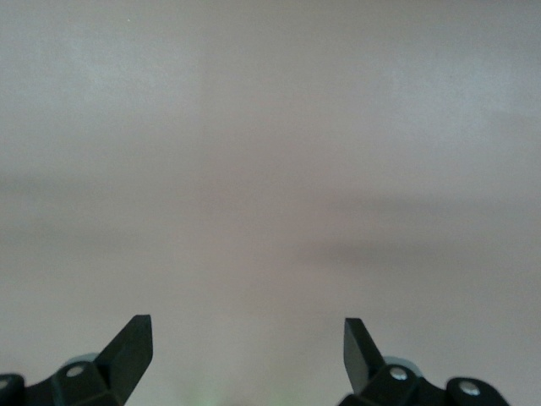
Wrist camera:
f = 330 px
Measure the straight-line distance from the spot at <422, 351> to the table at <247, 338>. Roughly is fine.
13 inches
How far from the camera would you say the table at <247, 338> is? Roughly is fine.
24 inches
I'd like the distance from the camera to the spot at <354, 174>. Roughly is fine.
21 inches
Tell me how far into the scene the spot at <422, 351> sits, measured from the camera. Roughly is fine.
25 inches
